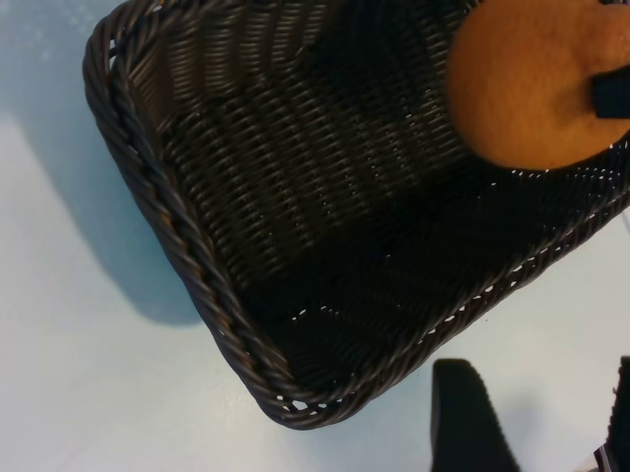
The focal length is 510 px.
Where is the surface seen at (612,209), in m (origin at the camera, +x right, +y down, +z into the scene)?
(0.162, -0.007, 0.285)

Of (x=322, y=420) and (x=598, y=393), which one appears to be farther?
(x=598, y=393)

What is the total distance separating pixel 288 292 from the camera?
11.31 inches

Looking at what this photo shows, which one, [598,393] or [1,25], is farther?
[598,393]

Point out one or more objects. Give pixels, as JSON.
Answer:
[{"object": "orange", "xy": [528, 85]}]

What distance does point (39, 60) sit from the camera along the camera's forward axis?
24.8cm

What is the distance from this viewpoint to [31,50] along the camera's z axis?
246 millimetres

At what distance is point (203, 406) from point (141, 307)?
0.069m

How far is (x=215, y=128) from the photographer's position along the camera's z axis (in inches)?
10.38

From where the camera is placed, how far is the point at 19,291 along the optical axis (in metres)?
0.251

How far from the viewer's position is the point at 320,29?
0.278m

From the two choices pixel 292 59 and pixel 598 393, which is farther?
pixel 598 393

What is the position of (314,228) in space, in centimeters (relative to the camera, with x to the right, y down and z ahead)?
(-0.4, 0.3, 29.2)

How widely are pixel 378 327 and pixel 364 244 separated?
0.217ft

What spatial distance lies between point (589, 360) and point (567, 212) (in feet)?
0.628

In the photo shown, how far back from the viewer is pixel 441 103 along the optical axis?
1.069 feet

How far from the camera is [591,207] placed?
0.275 m

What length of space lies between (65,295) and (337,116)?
6.83 inches
